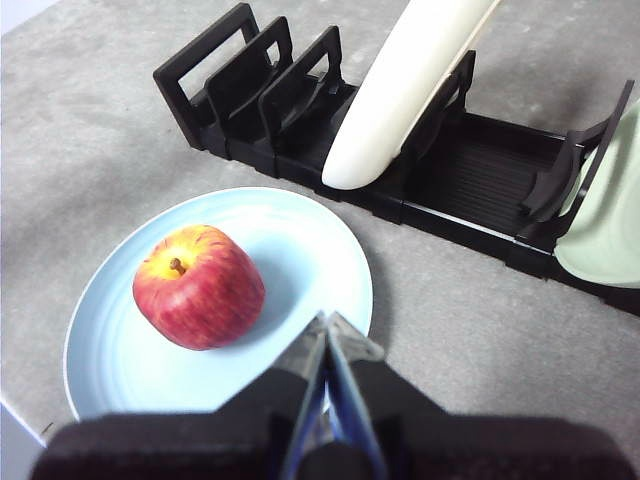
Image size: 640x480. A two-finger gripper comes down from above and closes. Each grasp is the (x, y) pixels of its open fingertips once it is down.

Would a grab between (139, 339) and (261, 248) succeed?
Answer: Yes

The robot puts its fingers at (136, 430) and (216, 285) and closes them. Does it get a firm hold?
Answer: No

